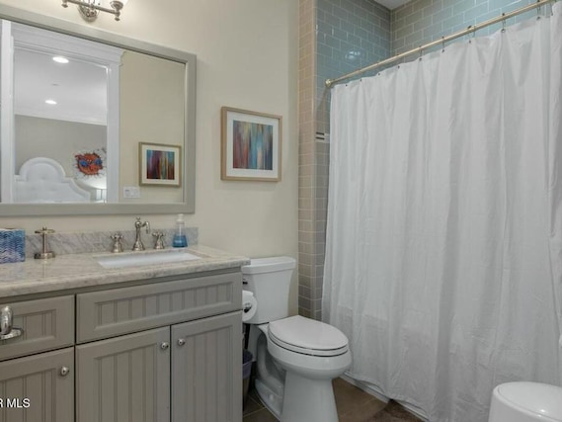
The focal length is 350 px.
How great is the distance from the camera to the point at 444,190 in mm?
1768

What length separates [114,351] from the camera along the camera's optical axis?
1238mm

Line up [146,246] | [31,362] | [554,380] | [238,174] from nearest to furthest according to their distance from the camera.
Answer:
[31,362] → [554,380] → [146,246] → [238,174]

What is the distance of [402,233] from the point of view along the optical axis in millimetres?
1975

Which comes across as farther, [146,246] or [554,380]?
[146,246]

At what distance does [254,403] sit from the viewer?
207 cm

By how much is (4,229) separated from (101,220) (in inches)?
15.8

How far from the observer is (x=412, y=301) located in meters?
1.93

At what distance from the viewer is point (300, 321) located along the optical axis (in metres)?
2.03

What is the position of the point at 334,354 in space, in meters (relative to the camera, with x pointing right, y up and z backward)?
(0.25, -0.68, -1.67)

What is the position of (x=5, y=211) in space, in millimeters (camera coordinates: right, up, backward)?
(-1198, -4, -1509)

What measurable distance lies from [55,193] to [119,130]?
43 cm

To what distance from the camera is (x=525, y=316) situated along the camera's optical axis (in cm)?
151

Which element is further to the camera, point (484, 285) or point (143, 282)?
point (484, 285)

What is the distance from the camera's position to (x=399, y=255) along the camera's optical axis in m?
1.98

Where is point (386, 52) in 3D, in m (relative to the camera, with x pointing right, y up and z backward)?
(0.88, 1.31, -2.94)

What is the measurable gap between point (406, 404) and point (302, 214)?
4.29ft

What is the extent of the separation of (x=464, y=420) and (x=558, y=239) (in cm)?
96

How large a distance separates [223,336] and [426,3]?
9.15 ft

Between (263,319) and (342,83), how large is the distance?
66.9 inches

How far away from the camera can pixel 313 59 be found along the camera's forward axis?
2.41 m

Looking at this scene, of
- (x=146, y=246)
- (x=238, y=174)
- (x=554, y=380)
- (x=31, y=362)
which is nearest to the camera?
(x=31, y=362)
